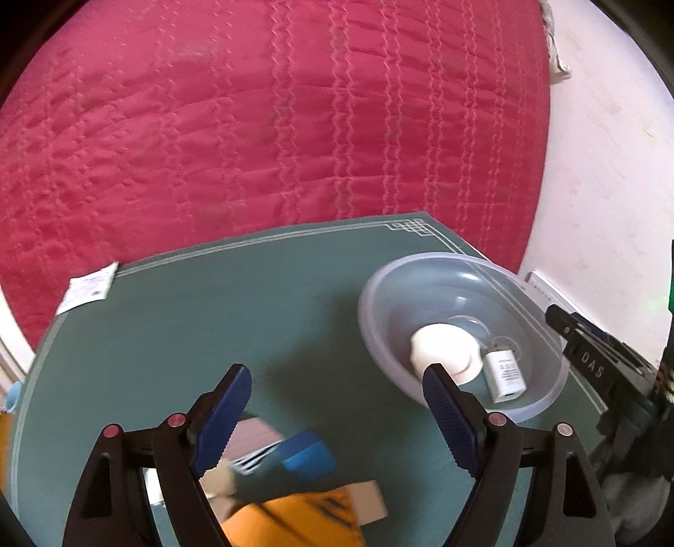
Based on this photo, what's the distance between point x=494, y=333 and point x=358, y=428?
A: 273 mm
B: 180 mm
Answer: B: 180 mm
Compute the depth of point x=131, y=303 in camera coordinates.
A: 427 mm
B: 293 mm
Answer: B: 293 mm
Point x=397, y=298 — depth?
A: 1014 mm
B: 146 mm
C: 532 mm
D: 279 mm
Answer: D: 279 mm
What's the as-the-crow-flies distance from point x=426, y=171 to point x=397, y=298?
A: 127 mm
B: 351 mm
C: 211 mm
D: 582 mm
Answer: B: 351 mm
